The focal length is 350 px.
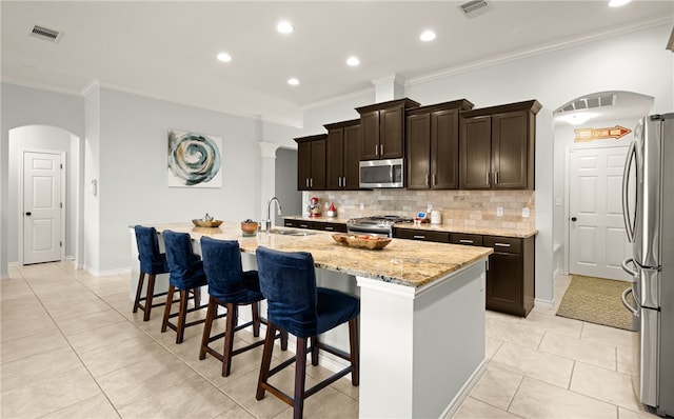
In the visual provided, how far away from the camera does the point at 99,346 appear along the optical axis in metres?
2.92

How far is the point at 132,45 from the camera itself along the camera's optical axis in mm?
4020

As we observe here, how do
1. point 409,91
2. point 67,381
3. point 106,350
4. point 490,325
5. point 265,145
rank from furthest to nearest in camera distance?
point 265,145 > point 409,91 > point 490,325 > point 106,350 > point 67,381

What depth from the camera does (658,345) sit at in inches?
78.7

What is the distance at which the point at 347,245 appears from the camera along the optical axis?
2537 millimetres

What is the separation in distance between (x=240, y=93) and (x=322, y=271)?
4.33 meters

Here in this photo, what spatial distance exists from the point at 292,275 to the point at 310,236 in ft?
4.38

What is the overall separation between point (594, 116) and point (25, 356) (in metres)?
7.37

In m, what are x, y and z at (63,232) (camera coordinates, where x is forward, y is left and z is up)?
(6.71, 5.30, -0.44)

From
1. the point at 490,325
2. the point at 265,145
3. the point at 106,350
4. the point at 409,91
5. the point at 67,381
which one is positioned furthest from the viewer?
the point at 265,145

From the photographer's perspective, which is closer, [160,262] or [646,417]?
[646,417]

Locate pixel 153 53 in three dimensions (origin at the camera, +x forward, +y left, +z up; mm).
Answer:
(4215, 2238, 1905)

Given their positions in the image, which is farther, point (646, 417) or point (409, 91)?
point (409, 91)

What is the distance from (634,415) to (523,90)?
3.36m

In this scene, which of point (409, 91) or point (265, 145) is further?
point (265, 145)

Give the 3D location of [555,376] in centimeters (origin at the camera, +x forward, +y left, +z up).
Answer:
(248, -157, -120)

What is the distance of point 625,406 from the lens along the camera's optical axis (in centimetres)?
212

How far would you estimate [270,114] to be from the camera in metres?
7.40

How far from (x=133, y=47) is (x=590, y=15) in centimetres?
484

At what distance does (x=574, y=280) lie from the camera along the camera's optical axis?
531 cm

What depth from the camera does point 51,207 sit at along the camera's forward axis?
657 cm

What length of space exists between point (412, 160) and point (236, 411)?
11.5 feet

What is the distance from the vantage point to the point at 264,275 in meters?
1.99
